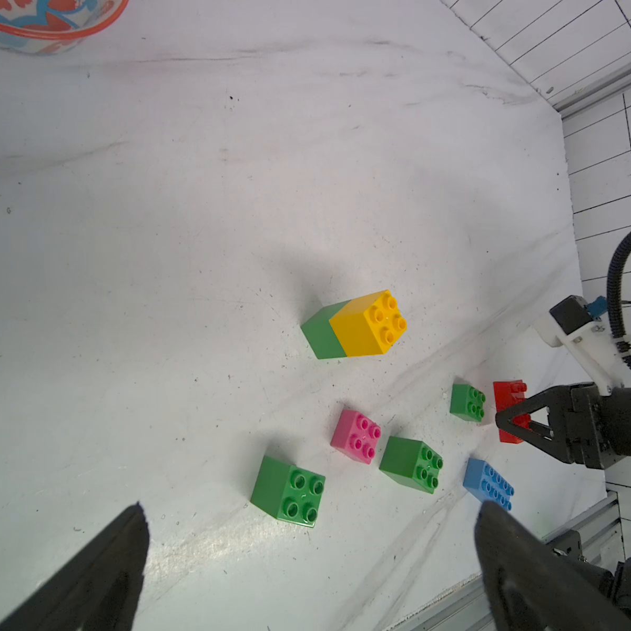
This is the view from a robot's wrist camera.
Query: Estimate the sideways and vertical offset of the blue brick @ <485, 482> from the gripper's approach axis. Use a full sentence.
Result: The alignment correction needed for the blue brick @ <485, 482> in gripper coordinates is 20.4 cm right and 23.6 cm down.
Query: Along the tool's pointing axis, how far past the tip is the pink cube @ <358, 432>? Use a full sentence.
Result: Moving straight along its axis, the tool tip reaches the level of the pink cube @ <358, 432> after 16.0 cm.
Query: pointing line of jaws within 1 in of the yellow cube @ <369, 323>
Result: no
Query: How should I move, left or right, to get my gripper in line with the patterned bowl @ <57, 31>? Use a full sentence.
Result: To line up with the patterned bowl @ <57, 31>, the gripper must shift left.
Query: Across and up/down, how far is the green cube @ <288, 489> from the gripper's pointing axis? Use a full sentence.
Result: Aligning the claw with the green cube @ <288, 489> in the gripper's own frame takes 0.6 cm left and 10.9 cm down.
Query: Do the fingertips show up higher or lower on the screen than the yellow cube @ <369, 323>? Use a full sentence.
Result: In the 2D image, the fingertips appear lower than the yellow cube @ <369, 323>.
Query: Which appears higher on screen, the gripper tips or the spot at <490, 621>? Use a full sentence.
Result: The gripper tips are higher in the photo.
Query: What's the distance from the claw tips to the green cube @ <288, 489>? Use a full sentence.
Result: The Euclidean distance from the gripper fingertips to the green cube @ <288, 489> is 14.5 cm.
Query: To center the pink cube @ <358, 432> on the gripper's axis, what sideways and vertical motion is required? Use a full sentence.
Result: The in-plane displacement from the gripper axis to the pink cube @ <358, 432> amounts to 5.2 cm right and 12.5 cm down.
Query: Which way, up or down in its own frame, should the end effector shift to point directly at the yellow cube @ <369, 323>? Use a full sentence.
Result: In gripper coordinates, pointing straight at the yellow cube @ <369, 323> requires the gripper to move down.
